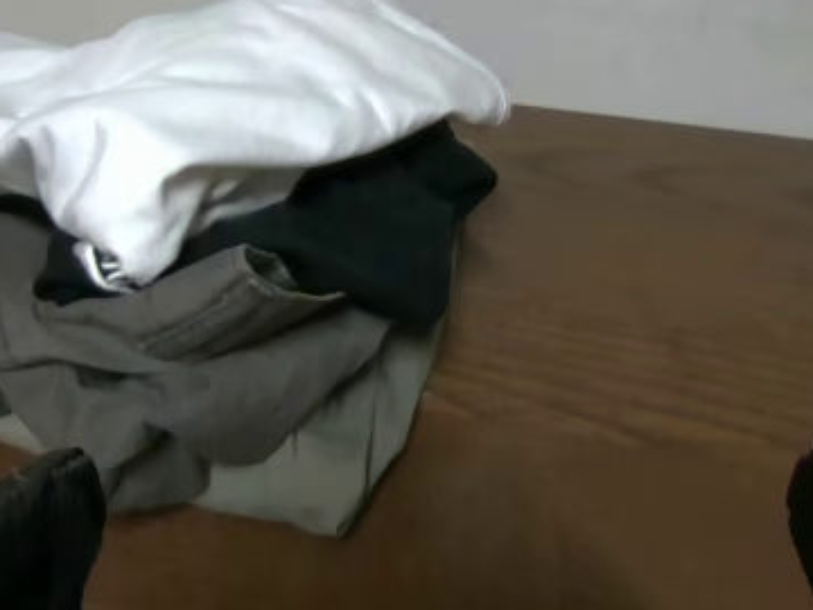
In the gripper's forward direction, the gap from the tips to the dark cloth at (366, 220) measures 19.4cm.
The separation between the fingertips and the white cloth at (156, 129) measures 20.0cm.
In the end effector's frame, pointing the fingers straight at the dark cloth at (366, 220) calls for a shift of 3.2cm to the left and 5.6cm down.
